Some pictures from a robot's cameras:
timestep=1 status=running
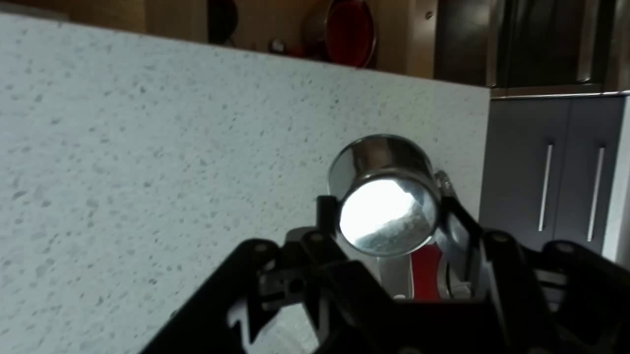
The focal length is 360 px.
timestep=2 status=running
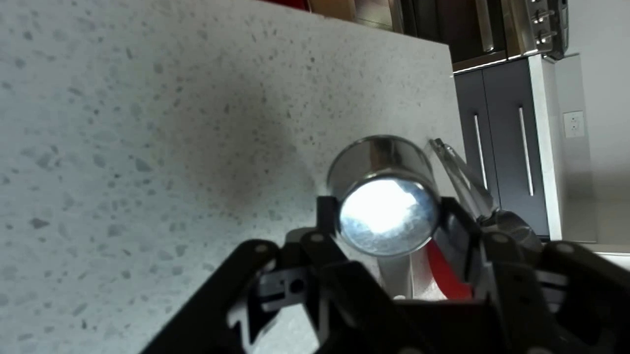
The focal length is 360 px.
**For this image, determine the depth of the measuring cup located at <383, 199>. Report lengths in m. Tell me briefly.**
About 0.152 meters.

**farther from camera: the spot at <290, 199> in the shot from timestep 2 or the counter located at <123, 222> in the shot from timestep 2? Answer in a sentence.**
The more distant is the spot at <290, 199> in the shot from timestep 2.

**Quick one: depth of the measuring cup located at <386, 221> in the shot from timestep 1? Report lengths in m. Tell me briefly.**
Approximately 0.155 meters.

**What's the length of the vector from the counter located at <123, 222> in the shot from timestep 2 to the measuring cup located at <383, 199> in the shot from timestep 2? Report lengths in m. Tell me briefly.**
About 0.096 meters apart.

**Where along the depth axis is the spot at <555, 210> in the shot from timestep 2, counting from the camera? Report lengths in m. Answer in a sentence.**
The camera is 1.326 meters from the spot at <555, 210> in the shot from timestep 2.

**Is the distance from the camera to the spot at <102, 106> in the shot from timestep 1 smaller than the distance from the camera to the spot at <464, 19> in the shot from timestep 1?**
yes

